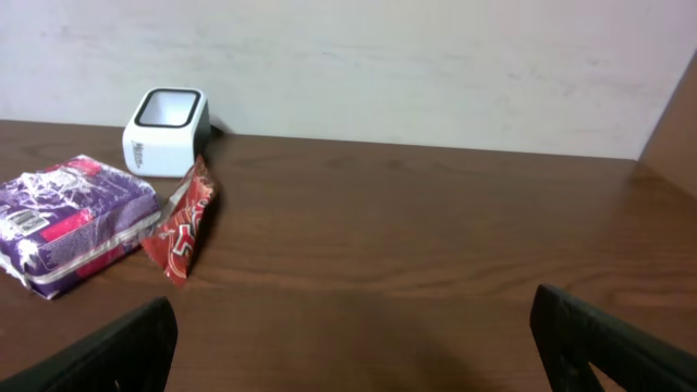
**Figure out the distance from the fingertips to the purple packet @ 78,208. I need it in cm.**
Looks like 31.1 cm.

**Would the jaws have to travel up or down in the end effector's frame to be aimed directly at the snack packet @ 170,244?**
For pointing at the snack packet @ 170,244, the required vertical shift in gripper coordinates is down.

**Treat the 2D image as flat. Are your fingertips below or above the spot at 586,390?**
The fingertips appear above the spot at 586,390 in the 2D image.

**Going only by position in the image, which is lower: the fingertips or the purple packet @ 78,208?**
In the image, the fingertips appear lower than the purple packet @ 78,208.

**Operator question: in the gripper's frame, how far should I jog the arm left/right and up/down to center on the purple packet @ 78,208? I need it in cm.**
It's 23.2 cm left and 6.5 cm down in the gripper's frame.

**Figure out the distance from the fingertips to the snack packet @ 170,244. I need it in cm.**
Looks like 27.3 cm.

